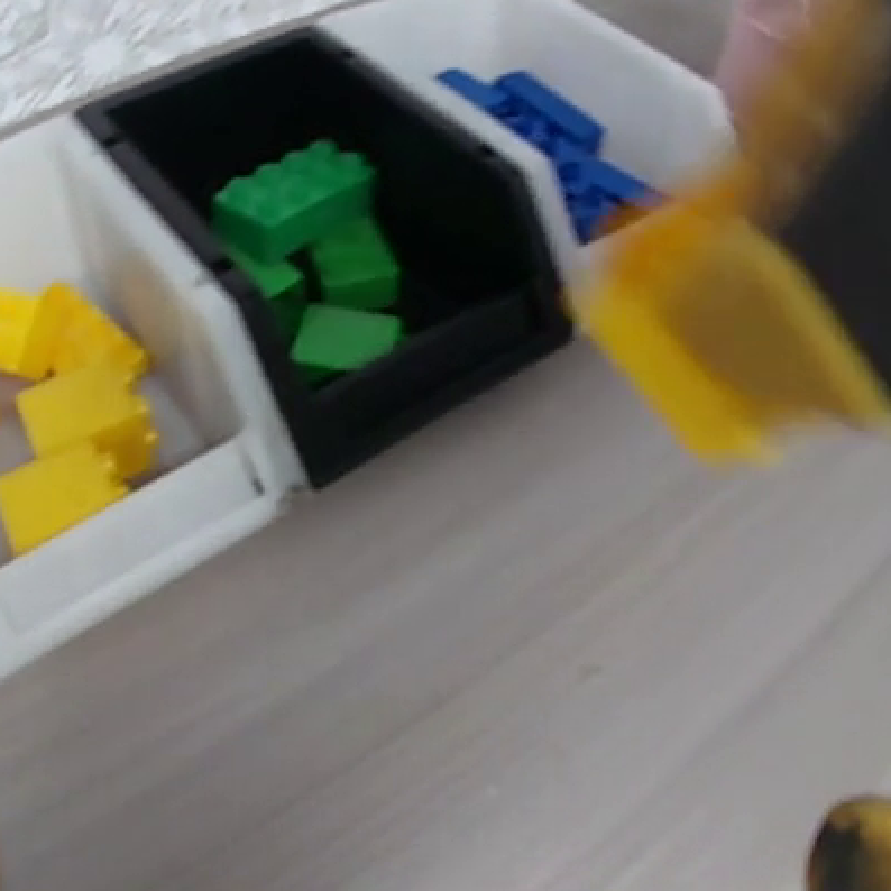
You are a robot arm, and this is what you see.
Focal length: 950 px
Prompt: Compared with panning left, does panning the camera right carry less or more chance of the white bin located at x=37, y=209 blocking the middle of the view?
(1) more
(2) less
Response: 2

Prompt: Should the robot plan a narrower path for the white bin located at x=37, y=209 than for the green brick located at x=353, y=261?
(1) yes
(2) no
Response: 2

